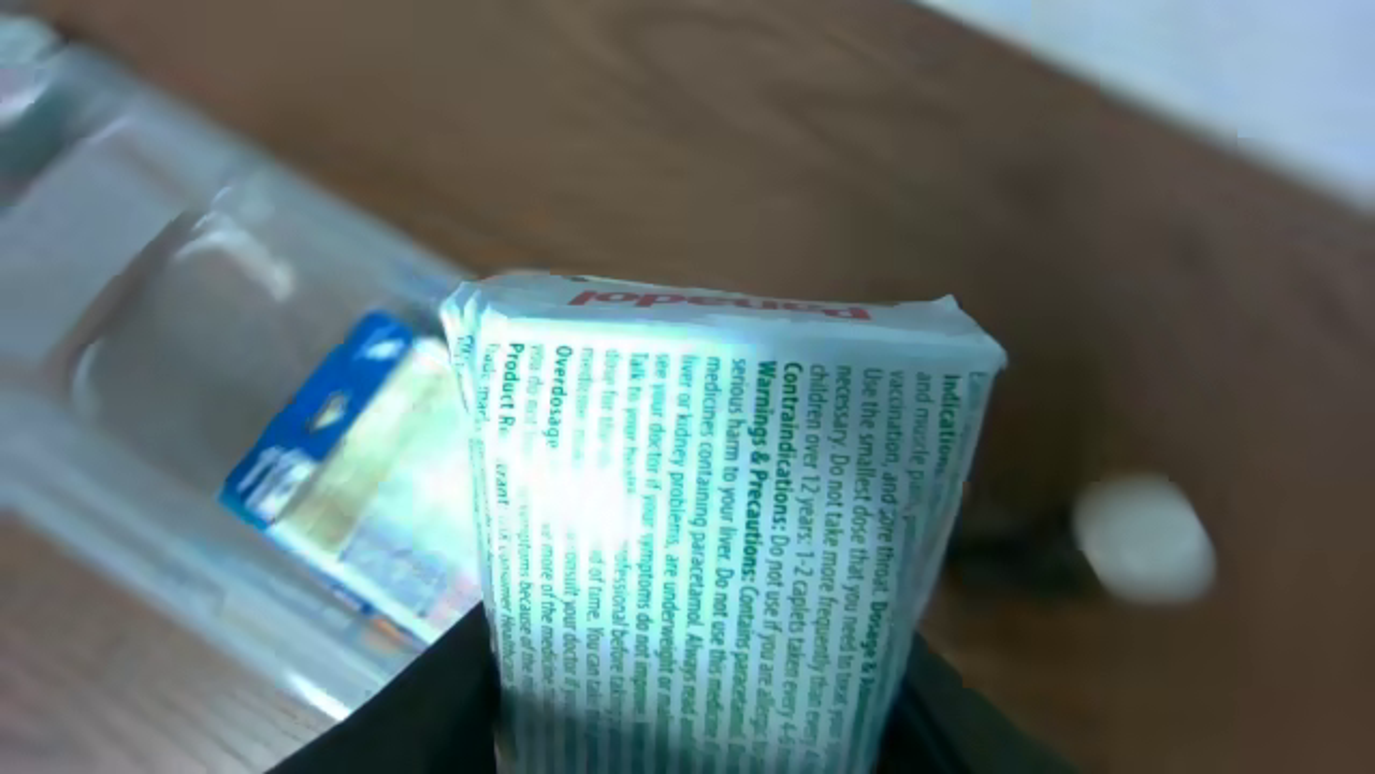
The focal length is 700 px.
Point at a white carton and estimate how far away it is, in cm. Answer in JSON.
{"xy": [722, 433], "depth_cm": 6.3}
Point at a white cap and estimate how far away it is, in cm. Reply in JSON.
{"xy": [1139, 529], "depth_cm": 21.4}
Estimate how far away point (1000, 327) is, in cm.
35.4
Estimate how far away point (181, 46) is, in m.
0.38
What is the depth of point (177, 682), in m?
0.28
